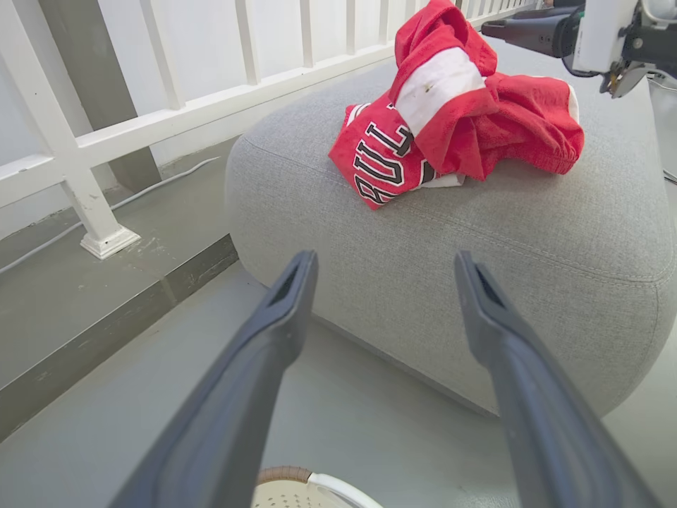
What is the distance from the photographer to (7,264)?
0.621 meters

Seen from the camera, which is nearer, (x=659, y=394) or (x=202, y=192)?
(x=659, y=394)

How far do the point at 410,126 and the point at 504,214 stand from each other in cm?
12.7

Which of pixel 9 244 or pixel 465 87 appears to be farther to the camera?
pixel 9 244

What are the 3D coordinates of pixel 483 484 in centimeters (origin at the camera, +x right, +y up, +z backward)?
(18.6, -29.8, -42.7)

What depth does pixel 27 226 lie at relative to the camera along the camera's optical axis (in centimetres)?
70.6

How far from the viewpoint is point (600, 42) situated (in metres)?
0.176

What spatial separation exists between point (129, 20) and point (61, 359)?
0.654 metres

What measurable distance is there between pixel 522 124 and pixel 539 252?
0.372ft

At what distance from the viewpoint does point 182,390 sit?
0.529 metres

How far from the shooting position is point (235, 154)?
0.451 meters

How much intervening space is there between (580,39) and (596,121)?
31.5 cm

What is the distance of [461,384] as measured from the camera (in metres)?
0.396

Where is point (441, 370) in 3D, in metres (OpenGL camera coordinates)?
(0.123, -0.139, -0.403)

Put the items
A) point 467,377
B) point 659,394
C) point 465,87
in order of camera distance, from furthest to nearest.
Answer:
point 659,394
point 467,377
point 465,87

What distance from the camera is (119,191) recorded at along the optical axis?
81.2 centimetres

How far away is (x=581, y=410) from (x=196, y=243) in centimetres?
67.8

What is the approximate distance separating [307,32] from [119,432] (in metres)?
0.875

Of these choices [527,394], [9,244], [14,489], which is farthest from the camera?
[9,244]

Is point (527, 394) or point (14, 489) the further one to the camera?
point (14, 489)

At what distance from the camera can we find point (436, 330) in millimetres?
364

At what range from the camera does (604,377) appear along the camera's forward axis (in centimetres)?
29.4

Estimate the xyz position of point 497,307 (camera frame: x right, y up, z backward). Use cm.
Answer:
(4.0, -1.4, -8.4)
